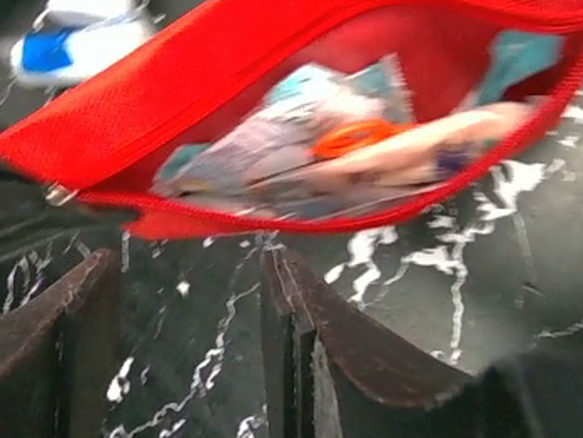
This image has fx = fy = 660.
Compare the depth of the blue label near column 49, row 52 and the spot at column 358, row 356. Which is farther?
The blue label near column 49, row 52
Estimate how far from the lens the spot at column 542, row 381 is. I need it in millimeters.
Around 35 millimeters
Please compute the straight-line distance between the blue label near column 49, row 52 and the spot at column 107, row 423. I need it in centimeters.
Around 21.0 centimeters
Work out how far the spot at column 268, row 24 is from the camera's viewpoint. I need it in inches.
Around 7.4 inches
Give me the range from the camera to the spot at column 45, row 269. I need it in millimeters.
Around 384 millimeters
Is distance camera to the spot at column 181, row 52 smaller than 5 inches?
No
